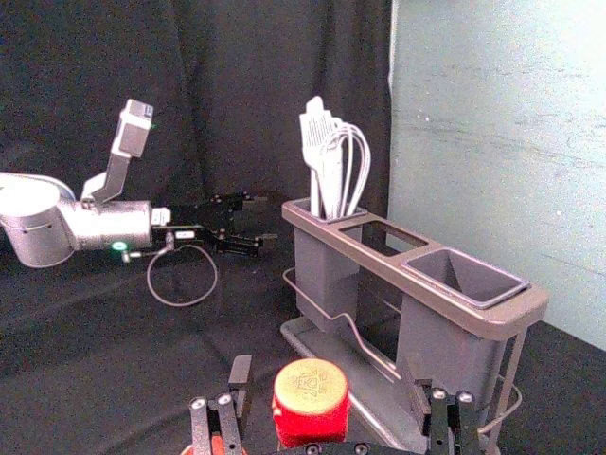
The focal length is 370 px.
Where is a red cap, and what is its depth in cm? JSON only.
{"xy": [310, 399], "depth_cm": 13.8}
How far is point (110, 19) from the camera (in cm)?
69.4
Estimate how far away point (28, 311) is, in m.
0.512
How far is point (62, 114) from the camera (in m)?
0.726
